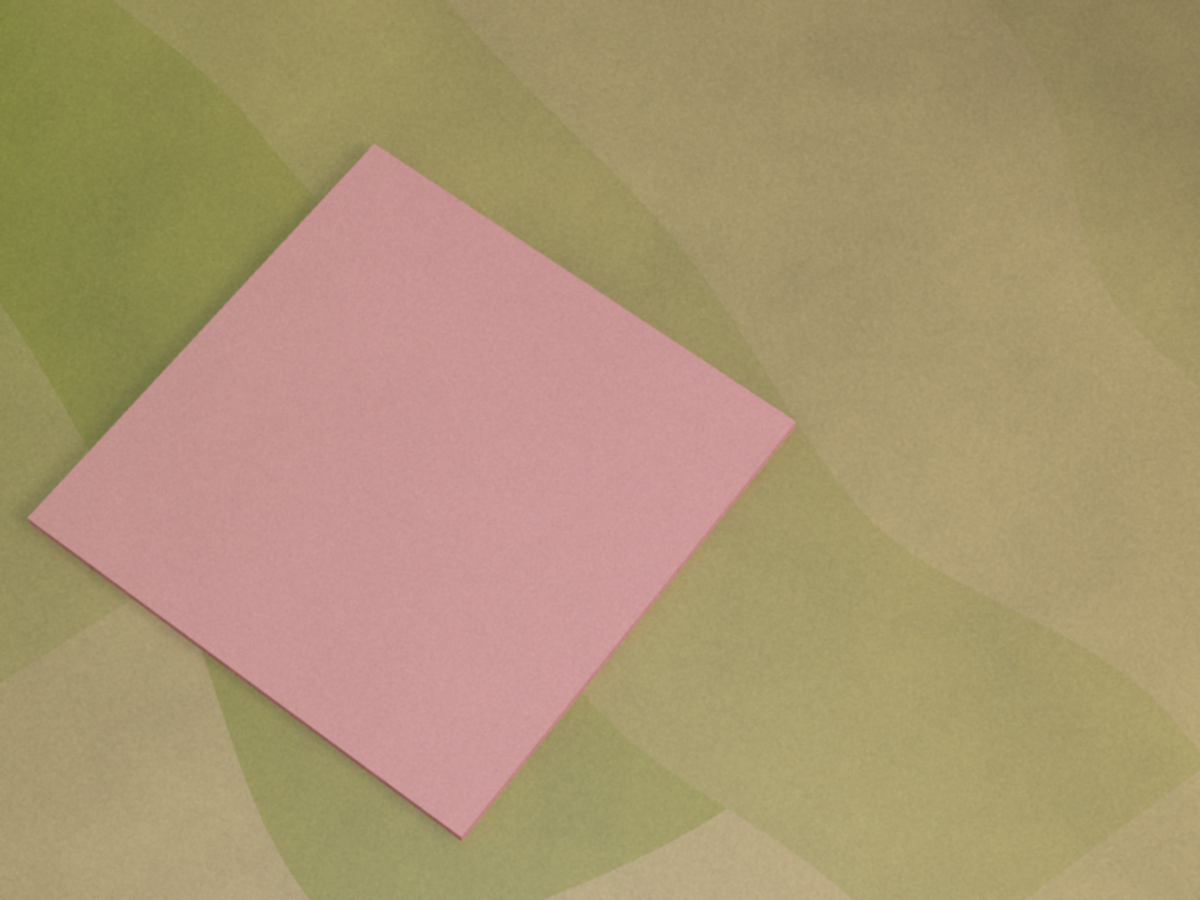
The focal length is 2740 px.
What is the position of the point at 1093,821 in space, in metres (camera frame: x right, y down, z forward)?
(0.069, 0.052, 0.385)

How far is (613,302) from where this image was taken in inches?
16.48

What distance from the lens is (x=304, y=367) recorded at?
41.3 centimetres

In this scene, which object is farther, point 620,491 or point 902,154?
point 902,154

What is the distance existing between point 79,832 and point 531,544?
3.01 inches

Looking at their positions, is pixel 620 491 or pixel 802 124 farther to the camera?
pixel 802 124

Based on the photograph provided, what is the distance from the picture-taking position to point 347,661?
15.46 inches

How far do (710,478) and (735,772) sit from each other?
0.045 metres

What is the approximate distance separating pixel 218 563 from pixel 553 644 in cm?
5.1

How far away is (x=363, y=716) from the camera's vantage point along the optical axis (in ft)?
1.276

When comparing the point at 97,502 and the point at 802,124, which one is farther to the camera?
the point at 802,124

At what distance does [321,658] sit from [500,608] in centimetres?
2.7

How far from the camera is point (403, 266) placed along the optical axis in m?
0.421

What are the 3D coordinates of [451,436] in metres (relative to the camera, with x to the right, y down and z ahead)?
(-0.022, -0.002, 0.408)

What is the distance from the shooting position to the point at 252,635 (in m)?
0.394

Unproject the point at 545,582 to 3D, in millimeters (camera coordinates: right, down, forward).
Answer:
(-8, 19, 398)

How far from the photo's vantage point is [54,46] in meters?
0.441

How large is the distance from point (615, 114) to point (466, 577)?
0.084 metres

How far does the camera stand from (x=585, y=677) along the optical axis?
0.392 metres

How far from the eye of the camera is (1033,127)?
0.435 meters

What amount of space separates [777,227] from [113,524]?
0.112m
